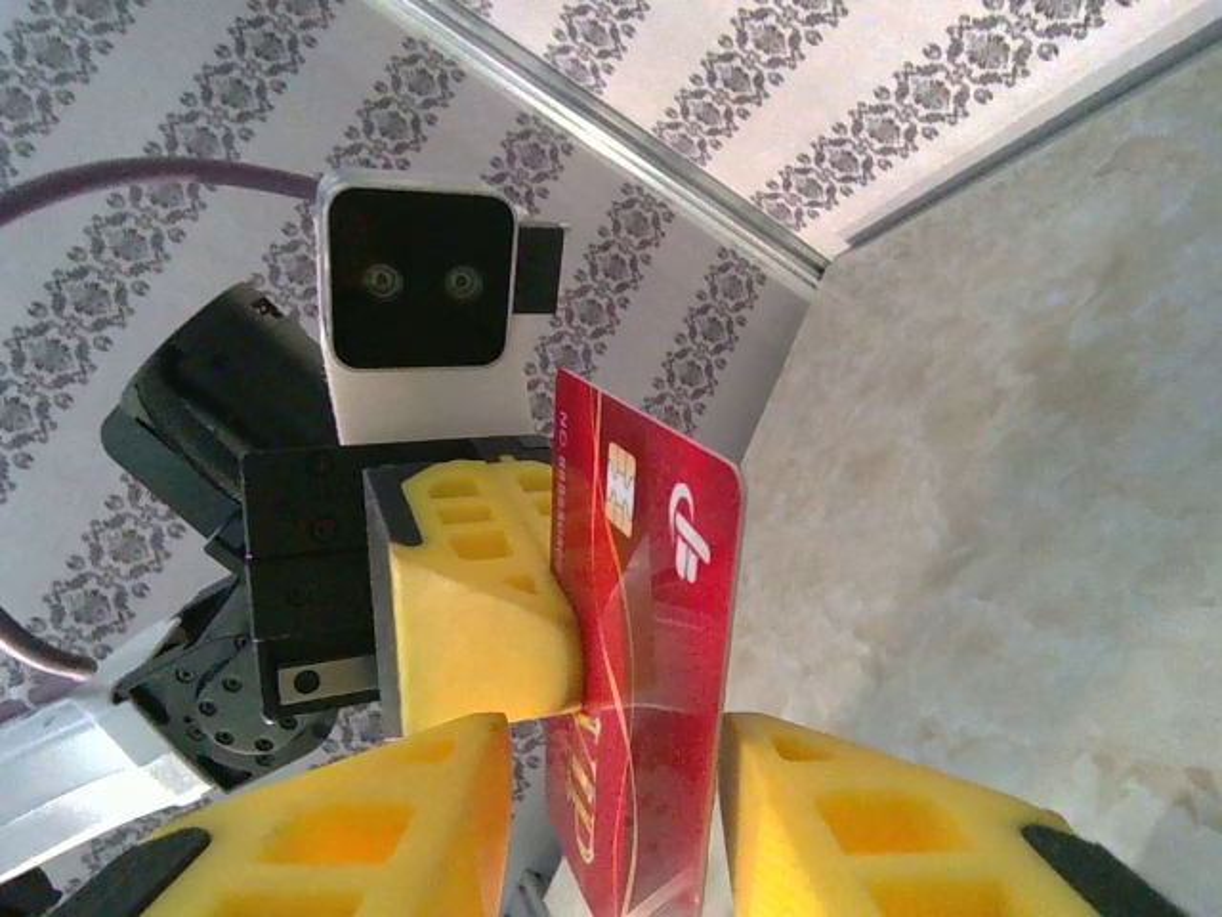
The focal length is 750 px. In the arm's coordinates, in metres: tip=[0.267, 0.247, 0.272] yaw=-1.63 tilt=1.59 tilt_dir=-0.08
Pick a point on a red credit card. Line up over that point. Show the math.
Red credit card: pixel (659, 612)
Where the gripper would land: (658, 770)
Offset right in the picture: about 0.017 m
Offset up in the picture: about 0.005 m
Picture right, in the arm's axes = (cos(yaw), sin(yaw)) = (cos(-1.63), sin(-1.63)) = (-0.059, -0.998)
Picture up, in the arm's axes = (-sin(yaw), cos(yaw)) = (0.998, -0.059)
Move = offset right * picture right + offset up * picture up = 0.017 * (-0.059, -0.998) + 0.005 * (0.998, -0.059) = (0.004, -0.017) m
Target = tip + move = (0.267, 0.247) + (0.004, -0.017) = (0.271, 0.230) m
Distance to move = sqrt(0.004^2 + (-0.017)^2) = 0.017 m
Lined up before the move (within 0.02 m)? 0.017 < 0.02, so yes
